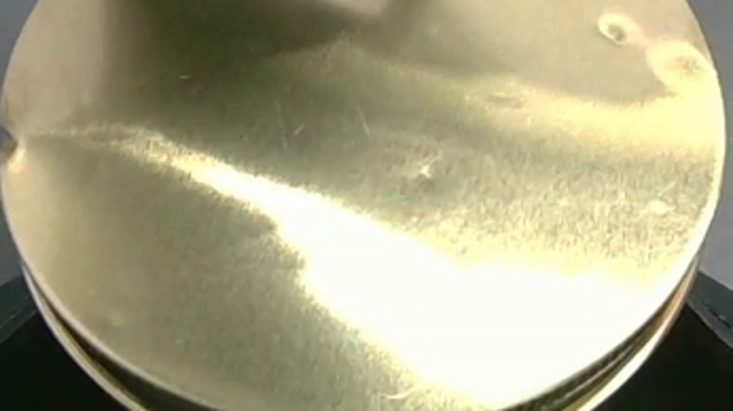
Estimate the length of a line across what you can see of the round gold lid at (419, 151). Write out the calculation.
Physical span ≈ 7.7 cm
Edge pixels: (8, 138), (721, 162)
Span in pixels = sqrt((721 - 8)^2 + (162 - 138)^2) = 713 px
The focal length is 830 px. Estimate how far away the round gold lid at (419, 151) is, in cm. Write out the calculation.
Distance = focal length * physical span / span in pixels = 830 * 7.7 / 713 = 9.0 cm
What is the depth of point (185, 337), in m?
0.079
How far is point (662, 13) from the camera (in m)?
0.099
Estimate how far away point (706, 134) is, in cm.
9.0
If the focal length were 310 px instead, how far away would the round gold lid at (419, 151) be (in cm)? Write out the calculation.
Distance = focal length * physical span / span in pixels = 310 * 7.7 / 713 = 3.3 cm
